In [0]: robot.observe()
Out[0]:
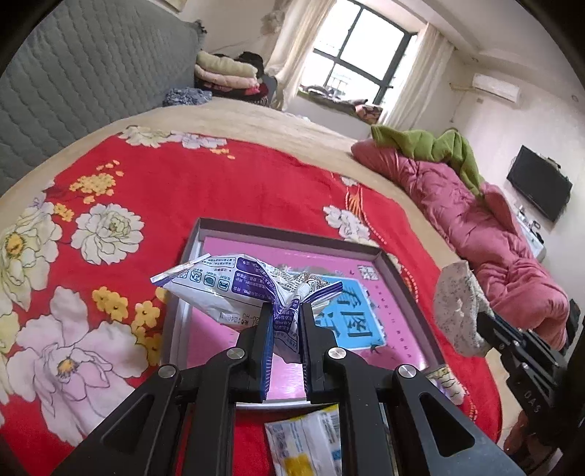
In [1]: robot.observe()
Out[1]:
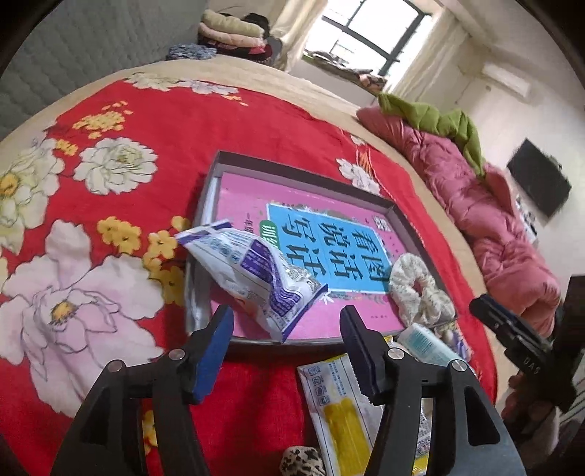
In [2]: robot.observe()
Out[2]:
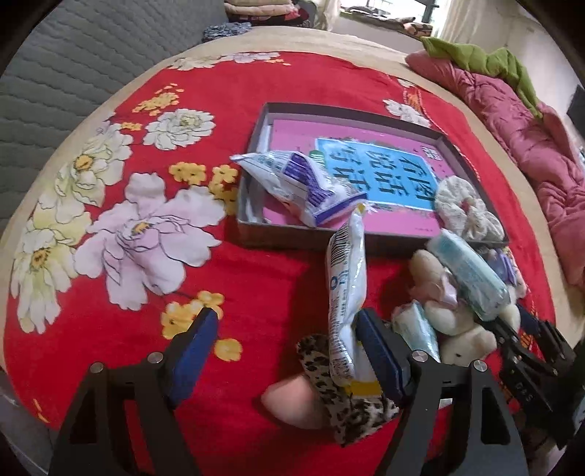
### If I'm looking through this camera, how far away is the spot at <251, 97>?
31.3 centimeters

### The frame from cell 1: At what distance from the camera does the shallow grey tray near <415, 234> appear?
32.1 centimeters

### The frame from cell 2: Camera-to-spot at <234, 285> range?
16.0 centimeters

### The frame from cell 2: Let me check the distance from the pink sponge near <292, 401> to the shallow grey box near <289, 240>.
11.3 centimeters

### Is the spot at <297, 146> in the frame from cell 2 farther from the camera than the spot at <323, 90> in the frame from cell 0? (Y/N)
N

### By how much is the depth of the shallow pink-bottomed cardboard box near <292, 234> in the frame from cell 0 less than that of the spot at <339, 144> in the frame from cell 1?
16.7 centimeters

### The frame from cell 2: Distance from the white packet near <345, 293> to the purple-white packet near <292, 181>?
10.7 centimeters

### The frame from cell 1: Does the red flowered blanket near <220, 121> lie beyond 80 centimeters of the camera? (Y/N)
N

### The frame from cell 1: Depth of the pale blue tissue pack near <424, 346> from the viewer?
14.3 centimeters

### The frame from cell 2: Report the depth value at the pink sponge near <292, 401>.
10.7 centimeters

